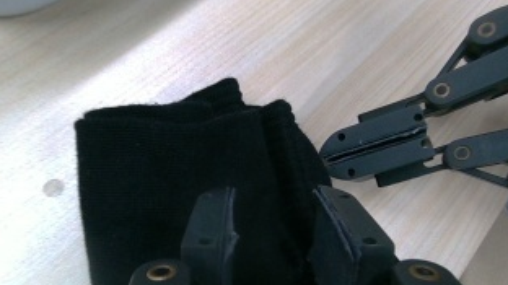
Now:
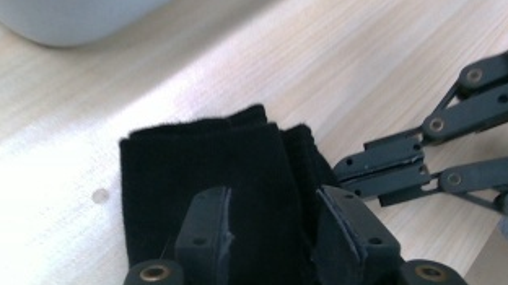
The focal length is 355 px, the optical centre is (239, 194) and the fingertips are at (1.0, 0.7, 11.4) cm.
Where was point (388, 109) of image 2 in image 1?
[383, 80]
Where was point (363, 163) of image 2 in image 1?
[358, 138]
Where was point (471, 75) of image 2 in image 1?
[483, 29]
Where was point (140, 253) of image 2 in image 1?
[107, 251]
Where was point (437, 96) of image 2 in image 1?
[439, 63]
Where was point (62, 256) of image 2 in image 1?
[13, 255]
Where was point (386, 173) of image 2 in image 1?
[384, 148]
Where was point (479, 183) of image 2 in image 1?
[491, 157]
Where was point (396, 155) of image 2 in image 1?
[395, 127]
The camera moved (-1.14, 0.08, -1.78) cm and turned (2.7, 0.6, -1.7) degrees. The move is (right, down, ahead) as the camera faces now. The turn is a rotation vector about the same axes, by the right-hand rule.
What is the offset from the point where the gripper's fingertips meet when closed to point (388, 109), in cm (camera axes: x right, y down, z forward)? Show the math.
Match in image 1: (383, 80)
Lens distortion: small
Corrected for the turn = (383, 80) rotated by (-2.7, -0.6, 1.7) degrees = (380, 103)
Parallax in x = 380 - 388 = -8 px, too small to triangulate
Depth ~ 19.8 cm
Right of the camera = (x - centre x) * depth / focal length = (388 - 239) * 19.8 / 355 = 8.3 cm
Down from the camera = (y - centre y) * depth / focal length = (109 - 194) * 19.8 / 355 = -4.7 cm
Offset = (right, down, depth) - fingertips = (8.3, -4.7, 19.8) - (1.0, 0.7, 11.4) = (7.3, -5.4, 8.4) cm
Between the fingers? no
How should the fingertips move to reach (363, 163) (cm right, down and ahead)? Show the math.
Match in image 1: (358, 138)
Lens distortion: small
Corrected for the turn = (358, 138) rotated by (-2.7, -0.6, 1.7) degrees = (355, 159)
Parallax in x = 355 - 363 = -8 px, too small to triangulate
Depth ~ 15.0 cm
Right of the camera = (x - centre x) * depth / focal length = (363 - 239) * 15.0 / 355 = 5.2 cm
Down from the camera = (y - centre y) * depth / focal length = (163 - 194) * 15.0 / 355 = -1.3 cm
Offset = (right, down, depth) - fingertips = (5.2, -1.3, 15.0) - (1.0, 0.7, 11.4) = (4.2, -2.0, 3.6) cm
Between the fingers? no
